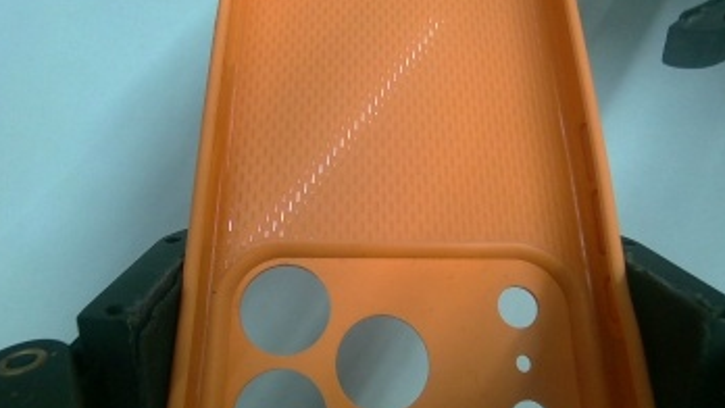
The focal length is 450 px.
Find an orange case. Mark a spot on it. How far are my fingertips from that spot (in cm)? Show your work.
Where the fingertips would meet: pixel (390, 252), depth ≈ 11.4 cm
Orange case: pixel (405, 175), depth ≈ 8.5 cm
Ahead = object depth − fingertip depth = 8.5 − 11.4 = -2.9 cm
Right of the fingertips ≈ 0.0 cm
Down from the fingertips ≈ -1.6 cm
Straight-line distance = √(ahead² + right² + down²) = √((-2.9)² + 0.0² + (-1.6)²) = 3.3 cm
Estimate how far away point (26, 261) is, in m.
0.156
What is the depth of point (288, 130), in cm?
8.7
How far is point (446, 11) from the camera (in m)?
0.099
